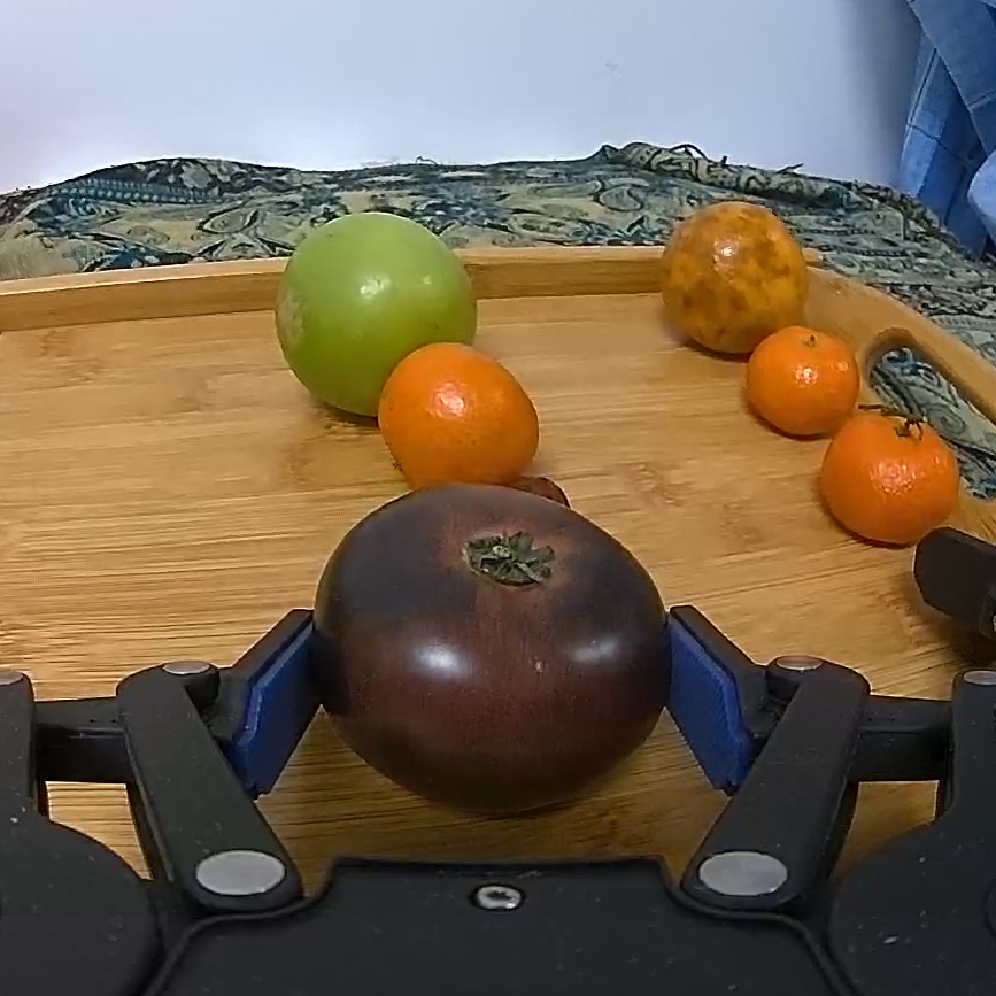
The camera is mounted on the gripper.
> Using a camera-centered coordinate system with x right, y down, z forward, where is the green apple, in metres?
(-0.034, -0.036, 0.231)
